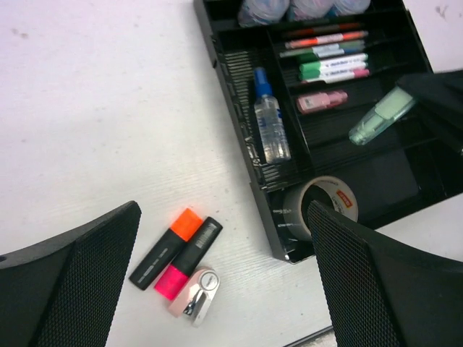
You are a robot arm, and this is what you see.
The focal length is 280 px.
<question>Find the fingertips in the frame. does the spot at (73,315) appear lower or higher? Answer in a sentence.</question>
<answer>The spot at (73,315) is lower in the frame.</answer>
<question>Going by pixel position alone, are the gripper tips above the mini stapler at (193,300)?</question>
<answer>Yes.</answer>
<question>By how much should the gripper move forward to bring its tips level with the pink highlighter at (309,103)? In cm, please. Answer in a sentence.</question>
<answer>The gripper's remaining advance to be level with the pink highlighter at (309,103) is 26.4 cm.</answer>
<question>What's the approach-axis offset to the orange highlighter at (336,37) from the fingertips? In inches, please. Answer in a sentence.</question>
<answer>In the gripper's forward direction, the gap from the tips to the orange highlighter at (336,37) measures 14.8 in.</answer>
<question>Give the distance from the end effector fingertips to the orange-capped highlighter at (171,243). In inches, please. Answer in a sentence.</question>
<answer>Right now, the orange-capped highlighter at (171,243) is 7.8 in from the gripper tips.</answer>
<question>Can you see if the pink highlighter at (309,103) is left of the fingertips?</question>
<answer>no</answer>
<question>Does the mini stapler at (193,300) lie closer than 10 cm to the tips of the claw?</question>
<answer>no</answer>
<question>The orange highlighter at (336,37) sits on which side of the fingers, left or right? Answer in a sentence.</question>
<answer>To bring the tool in line with the orange highlighter at (336,37), nudge it right.</answer>
